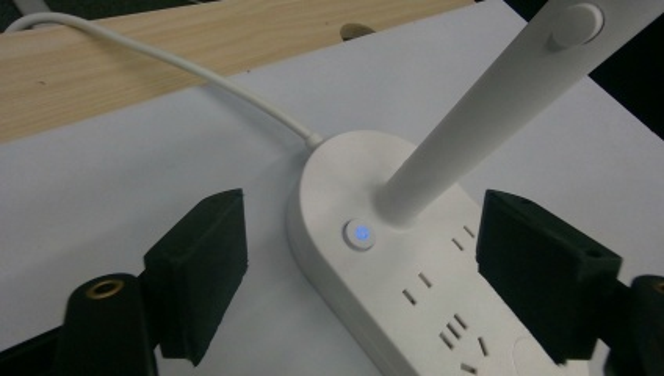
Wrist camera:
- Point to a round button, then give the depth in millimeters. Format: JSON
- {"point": [359, 234], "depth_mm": 160}
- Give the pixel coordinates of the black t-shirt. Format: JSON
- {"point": null}
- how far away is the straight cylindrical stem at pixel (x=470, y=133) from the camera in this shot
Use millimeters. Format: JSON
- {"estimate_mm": 119}
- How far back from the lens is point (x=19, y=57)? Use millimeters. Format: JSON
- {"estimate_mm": 209}
